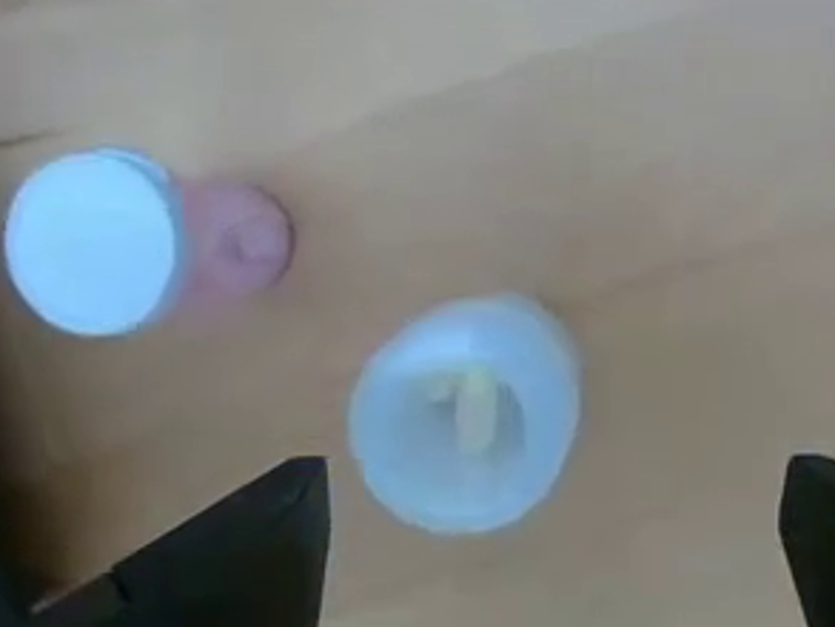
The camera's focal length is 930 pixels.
To grasp the pink bottle seen at (135, 246), the gripper must open about twenty-five millimetres.
